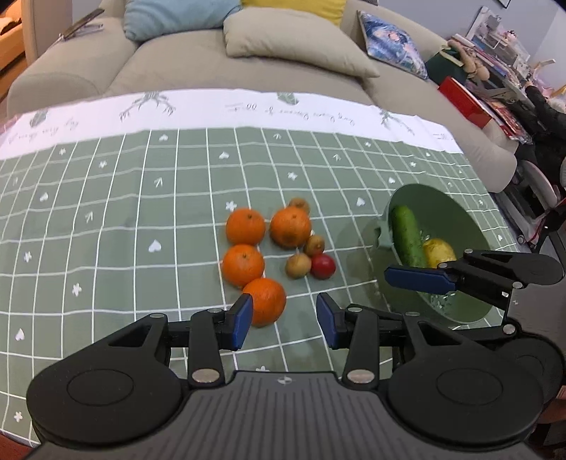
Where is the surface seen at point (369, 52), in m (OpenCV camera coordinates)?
(0.345, -0.745, 0.839)

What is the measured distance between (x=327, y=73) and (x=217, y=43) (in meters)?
0.343

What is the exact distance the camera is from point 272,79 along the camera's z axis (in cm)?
55.6

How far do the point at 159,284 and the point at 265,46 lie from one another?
63.5cm

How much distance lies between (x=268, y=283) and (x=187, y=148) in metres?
0.254

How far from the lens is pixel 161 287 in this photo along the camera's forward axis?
25.1 centimetres

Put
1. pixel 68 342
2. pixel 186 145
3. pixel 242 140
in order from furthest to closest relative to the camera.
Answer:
pixel 242 140, pixel 186 145, pixel 68 342

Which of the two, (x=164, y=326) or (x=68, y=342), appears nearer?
(x=164, y=326)

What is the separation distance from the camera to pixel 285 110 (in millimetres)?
488

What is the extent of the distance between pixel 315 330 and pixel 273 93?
48.9cm

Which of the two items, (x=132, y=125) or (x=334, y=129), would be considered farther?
(x=334, y=129)

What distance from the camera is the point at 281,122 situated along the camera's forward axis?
18.07 inches

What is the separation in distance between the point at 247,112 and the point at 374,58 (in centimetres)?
79.5

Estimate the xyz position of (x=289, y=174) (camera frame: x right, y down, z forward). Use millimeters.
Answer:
(7, -92, 383)

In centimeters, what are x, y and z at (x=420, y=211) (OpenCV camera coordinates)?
(20.0, -3.7, 35.0)

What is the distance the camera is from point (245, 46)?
0.554m

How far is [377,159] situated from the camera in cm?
46.8

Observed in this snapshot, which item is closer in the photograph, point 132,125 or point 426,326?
point 426,326

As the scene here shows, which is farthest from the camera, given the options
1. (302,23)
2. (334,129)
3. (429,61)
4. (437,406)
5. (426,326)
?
(429,61)

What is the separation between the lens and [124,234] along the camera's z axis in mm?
269

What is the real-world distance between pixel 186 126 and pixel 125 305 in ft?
1.006

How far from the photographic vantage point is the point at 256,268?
0.845 feet

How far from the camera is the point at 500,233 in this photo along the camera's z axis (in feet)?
1.535
